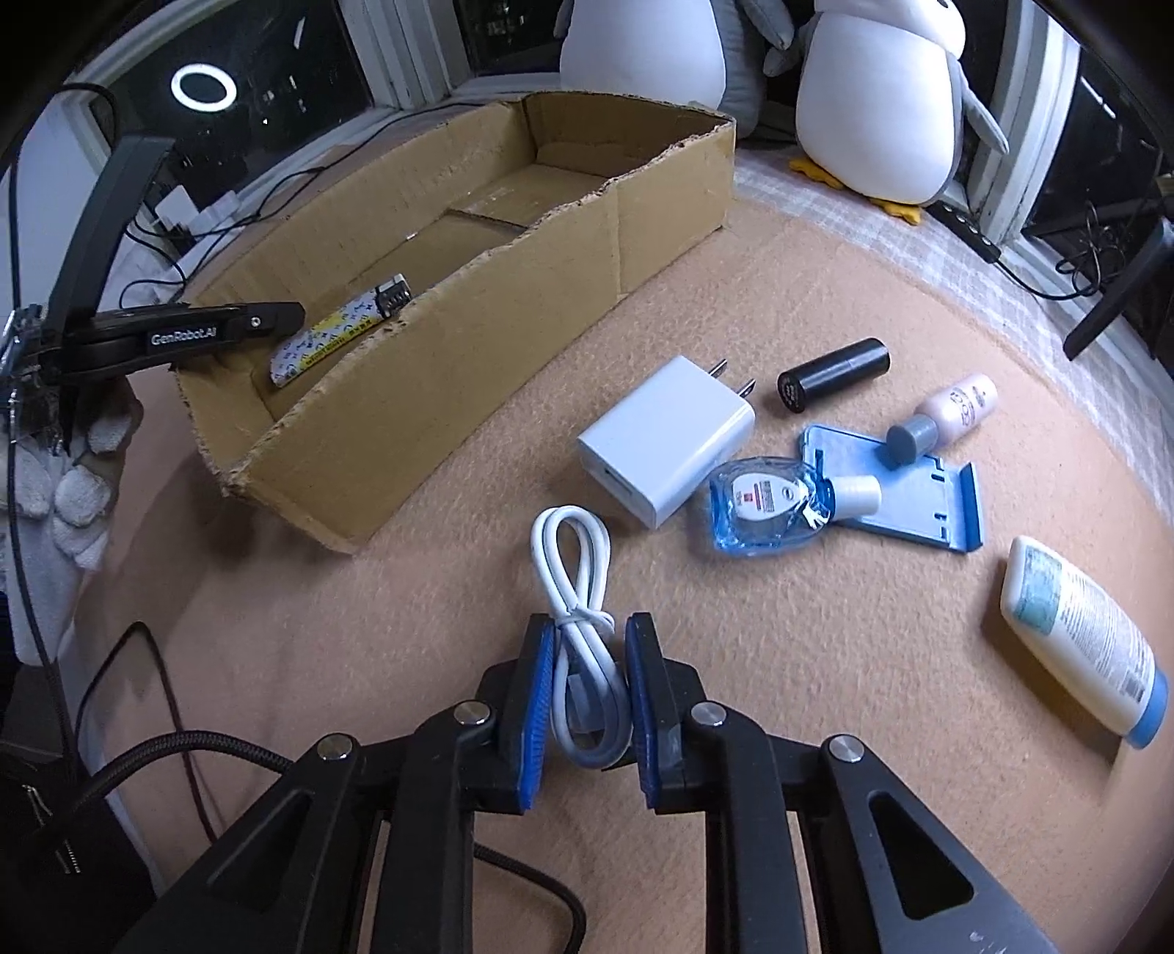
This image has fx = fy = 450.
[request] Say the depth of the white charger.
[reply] The white charger is at a depth of 5.1 inches.
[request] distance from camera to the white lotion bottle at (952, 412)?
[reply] The white lotion bottle at (952, 412) appears at a camera distance of 5.0 inches.
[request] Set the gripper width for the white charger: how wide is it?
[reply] For the white charger, the width is 1.4 inches.
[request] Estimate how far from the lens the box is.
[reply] The camera is separated from the box by 8.4 inches.
